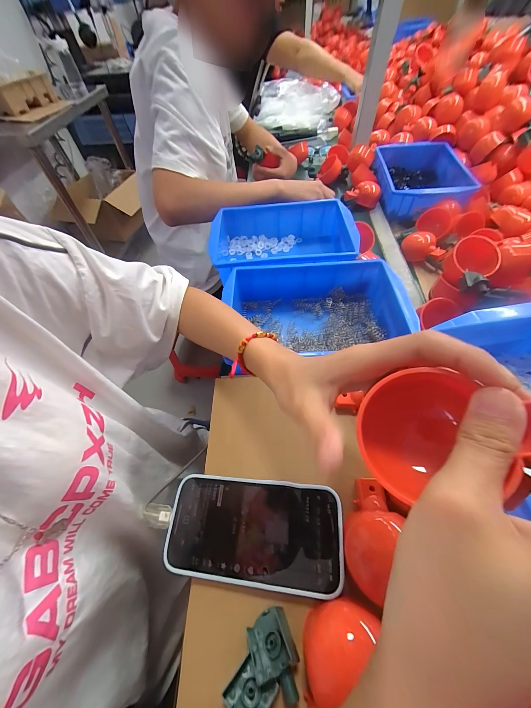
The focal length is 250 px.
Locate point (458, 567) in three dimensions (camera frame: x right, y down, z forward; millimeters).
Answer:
(64, 71, 82)

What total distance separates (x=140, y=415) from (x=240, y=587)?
19.3cm

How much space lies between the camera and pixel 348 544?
0.197 m

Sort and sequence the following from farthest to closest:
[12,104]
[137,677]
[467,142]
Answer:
[12,104]
[467,142]
[137,677]

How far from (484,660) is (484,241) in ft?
1.491

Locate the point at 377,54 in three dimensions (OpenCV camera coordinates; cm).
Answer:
(26.4, -70.8, 58.6)

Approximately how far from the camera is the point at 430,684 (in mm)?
79

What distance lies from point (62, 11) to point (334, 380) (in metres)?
2.257

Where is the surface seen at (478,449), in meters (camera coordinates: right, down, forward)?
(0.084, 0.038, 0.098)

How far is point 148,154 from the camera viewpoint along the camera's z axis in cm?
54.5

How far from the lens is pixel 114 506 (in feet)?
0.704

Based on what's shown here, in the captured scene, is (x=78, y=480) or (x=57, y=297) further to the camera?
(x=57, y=297)

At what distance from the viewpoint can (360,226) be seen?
1.533 feet

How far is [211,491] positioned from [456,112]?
3.621 ft

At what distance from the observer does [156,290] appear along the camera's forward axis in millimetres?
284

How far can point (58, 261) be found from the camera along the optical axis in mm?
203

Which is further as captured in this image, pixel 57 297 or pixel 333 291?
pixel 333 291

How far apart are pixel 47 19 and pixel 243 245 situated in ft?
6.195

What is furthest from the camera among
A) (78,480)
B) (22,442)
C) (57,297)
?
(57,297)

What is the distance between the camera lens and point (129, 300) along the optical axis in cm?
24.7

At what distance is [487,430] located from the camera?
0.329ft

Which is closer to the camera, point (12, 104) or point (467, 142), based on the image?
point (467, 142)

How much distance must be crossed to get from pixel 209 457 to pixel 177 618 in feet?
0.987
